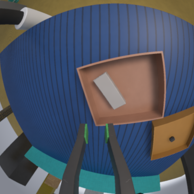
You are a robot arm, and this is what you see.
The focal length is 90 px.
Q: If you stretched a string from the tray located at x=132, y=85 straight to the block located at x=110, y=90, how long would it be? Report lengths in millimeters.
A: 50 mm.
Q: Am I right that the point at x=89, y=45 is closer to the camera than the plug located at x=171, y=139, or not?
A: Yes.
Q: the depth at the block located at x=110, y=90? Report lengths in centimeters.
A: 17.2 cm.
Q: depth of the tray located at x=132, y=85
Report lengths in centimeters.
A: 17.3 cm.
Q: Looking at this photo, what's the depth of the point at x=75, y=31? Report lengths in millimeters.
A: 154 mm.
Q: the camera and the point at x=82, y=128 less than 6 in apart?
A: Yes.
